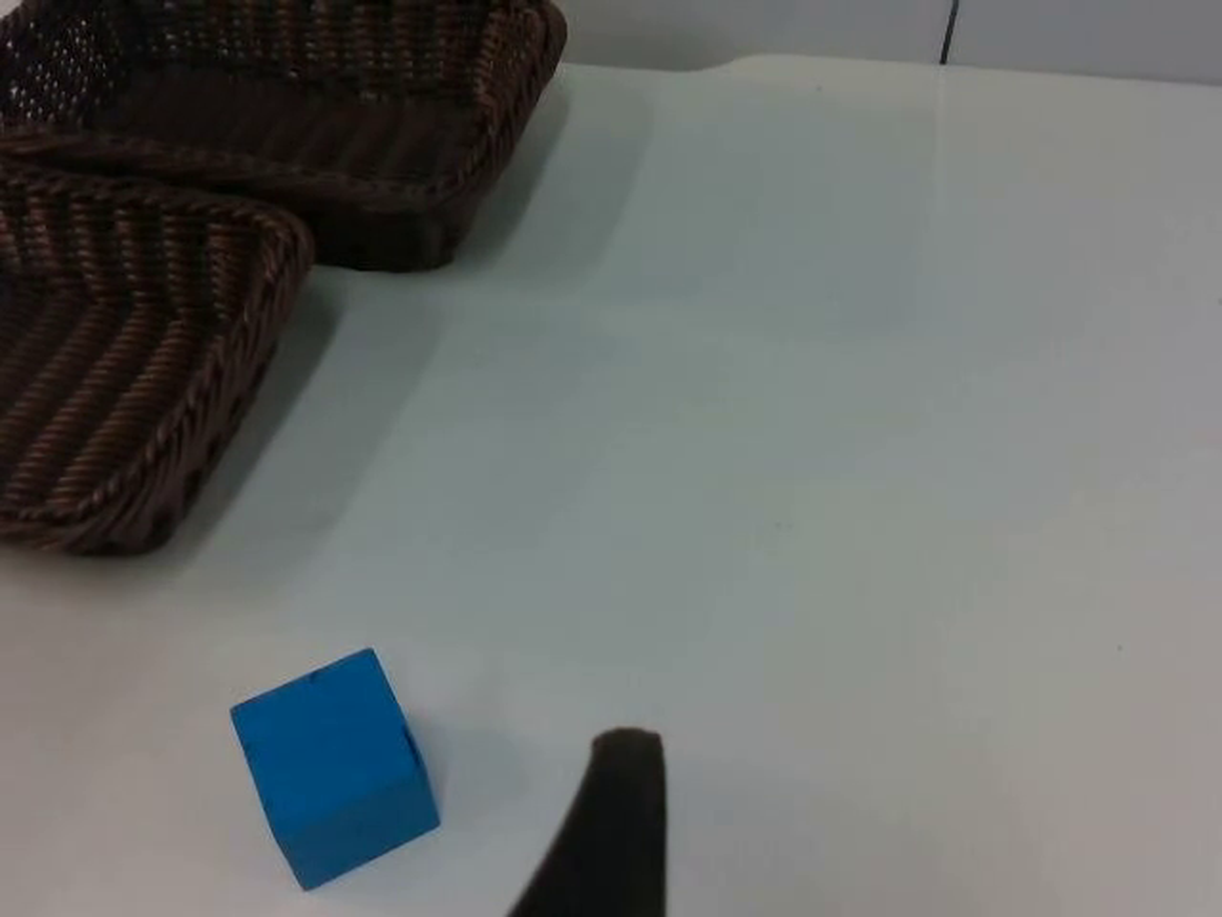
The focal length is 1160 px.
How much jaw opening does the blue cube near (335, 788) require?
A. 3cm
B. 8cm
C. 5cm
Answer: C. 5cm
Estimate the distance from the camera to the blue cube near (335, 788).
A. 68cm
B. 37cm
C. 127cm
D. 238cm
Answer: B. 37cm
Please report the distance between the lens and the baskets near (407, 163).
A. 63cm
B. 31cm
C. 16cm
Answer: A. 63cm
